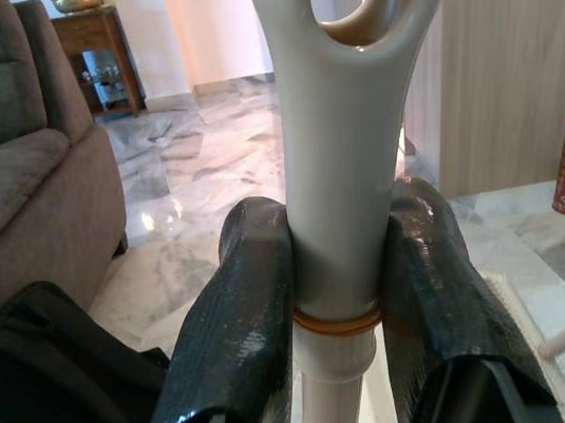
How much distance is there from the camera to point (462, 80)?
1.213 meters

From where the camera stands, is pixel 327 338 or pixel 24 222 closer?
pixel 327 338

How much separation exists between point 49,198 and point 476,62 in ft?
3.814

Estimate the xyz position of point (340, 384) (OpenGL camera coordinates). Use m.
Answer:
(0.015, -0.044, -0.110)

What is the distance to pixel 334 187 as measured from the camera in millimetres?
71

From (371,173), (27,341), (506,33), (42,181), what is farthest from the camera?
(506,33)

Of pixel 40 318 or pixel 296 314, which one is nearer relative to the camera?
pixel 296 314

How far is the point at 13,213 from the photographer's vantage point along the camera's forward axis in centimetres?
86.9

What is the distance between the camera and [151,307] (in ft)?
3.983

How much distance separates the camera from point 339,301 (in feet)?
0.282

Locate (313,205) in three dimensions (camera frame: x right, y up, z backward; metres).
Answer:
(0.005, 0.001, -0.074)

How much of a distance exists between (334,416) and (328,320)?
50 mm

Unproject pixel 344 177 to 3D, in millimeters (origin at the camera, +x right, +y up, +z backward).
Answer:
(10, 6, -71)

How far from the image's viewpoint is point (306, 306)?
8.8cm

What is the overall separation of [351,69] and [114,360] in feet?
3.091

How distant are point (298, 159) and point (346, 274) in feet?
0.079

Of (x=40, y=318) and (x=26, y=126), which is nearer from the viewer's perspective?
(x=40, y=318)

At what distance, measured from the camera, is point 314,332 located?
0.298 feet

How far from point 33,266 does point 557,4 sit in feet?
4.731

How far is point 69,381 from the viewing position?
2.577 feet

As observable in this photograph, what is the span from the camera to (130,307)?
48.36 inches

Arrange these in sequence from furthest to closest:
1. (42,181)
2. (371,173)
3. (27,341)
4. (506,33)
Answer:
(506,33) → (42,181) → (27,341) → (371,173)

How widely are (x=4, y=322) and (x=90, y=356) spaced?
159 millimetres
